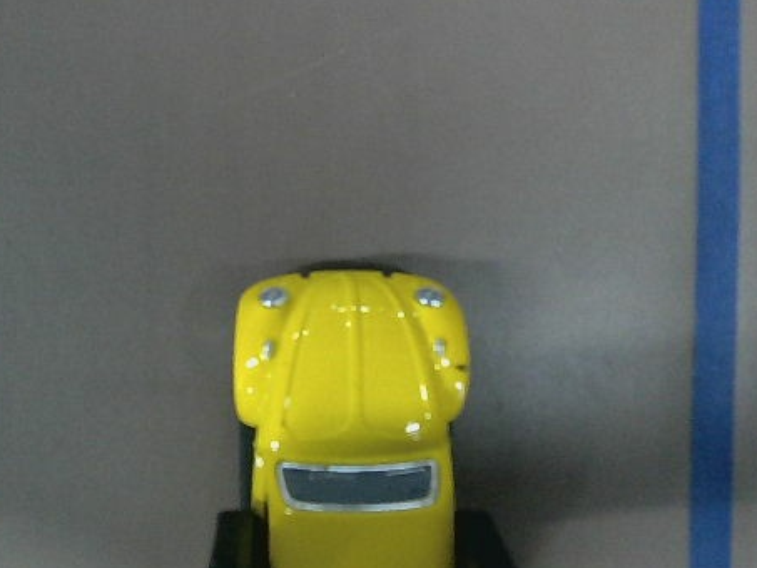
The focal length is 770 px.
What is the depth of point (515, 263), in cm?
18.1
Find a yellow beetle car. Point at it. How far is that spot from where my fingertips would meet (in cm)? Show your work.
Where the fingertips would meet: pixel (361, 551), depth ≈ 16.0 cm
Yellow beetle car: pixel (351, 358), depth ≈ 14.4 cm
Ahead = object depth - fingertip depth = 14.4 - 16.0 = -1.6 cm
Right of the fingertips ≈ -0.3 cm
Down from the fingertips ≈ -4.2 cm
Straight-line distance = √(ahead² + right² + down²) = √((-1.6)² + (-0.3)² + (-4.2)²) = 4.5 cm
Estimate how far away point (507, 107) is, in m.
0.179
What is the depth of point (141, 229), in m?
0.178
